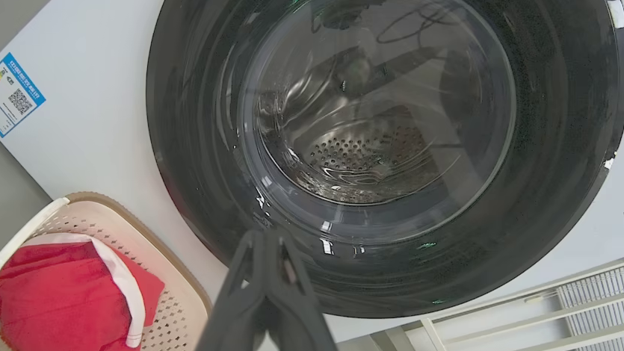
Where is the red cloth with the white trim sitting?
In the pale pink basket
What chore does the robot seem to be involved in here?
It seems to be doing the laundry with a washing machine.
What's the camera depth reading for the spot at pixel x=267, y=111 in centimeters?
about 39.3 cm
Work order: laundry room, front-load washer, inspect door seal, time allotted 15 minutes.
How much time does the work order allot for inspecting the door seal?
15 minutes
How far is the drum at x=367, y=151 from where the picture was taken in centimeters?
about 41.9 cm
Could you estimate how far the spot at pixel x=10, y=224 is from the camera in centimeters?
about 38.4 cm
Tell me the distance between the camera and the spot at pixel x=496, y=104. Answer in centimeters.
about 37.8 cm
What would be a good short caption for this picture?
Gripper facing a washing machine
